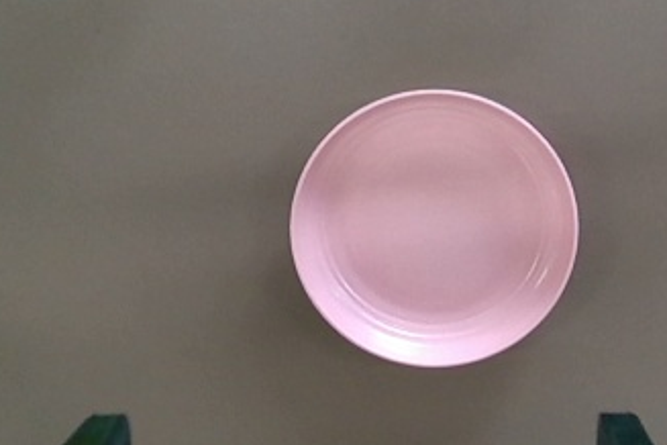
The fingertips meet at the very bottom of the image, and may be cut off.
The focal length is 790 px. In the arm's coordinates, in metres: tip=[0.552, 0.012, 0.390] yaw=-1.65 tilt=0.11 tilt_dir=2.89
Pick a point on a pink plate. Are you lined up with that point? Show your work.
Pink plate: at (435, 211)
Spot straight below the gripper: (412, 112)
Gap right in the picture ≈ 0.016 m
Gap up in the picture ≈ -0.073 m
Picture right, in the arm's axes = (cos(yaw), sin(yaw)) = (cos(-1.65), sin(-1.65)) = (-0.079, -0.997)
Picture up, in the arm's axes = (-sin(yaw), cos(yaw)) = (0.997, -0.079)
Move = gap right * picture right + gap up * picture up = 0.016 * (-0.079, -0.997) + (-0.073) * (0.997, -0.079) = (-0.074, -0.010) m
New position = tip + move = (0.552, 0.012) + (-0.074, -0.010) = (0.478, 0.002) m
Distance to move = sqrt((-0.074)^2 + (-0.010)^2) = 0.075 m
Lined up (within 0.02 m)? 0.075 >= 0.02, so no
